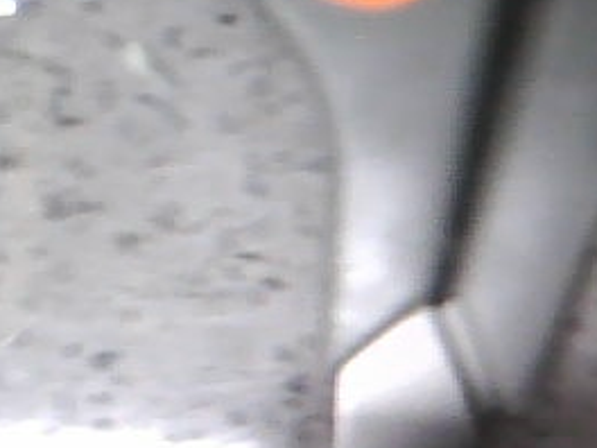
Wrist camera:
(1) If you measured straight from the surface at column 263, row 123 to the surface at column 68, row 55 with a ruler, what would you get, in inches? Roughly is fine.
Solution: It's about 1 in.
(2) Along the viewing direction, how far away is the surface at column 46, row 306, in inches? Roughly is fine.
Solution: Approximately 5 in.
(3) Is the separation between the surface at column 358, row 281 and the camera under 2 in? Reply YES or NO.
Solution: NO
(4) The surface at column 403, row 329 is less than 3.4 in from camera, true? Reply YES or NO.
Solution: NO
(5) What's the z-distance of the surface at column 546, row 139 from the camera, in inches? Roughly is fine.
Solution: I'd say 5 in.
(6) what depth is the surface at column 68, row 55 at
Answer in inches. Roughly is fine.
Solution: I'd say 5 in.
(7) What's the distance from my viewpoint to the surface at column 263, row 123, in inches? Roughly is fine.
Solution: The depth is 5 in.
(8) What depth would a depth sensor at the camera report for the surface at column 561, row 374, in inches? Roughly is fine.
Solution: The camera is 5 in from the surface at column 561, row 374.
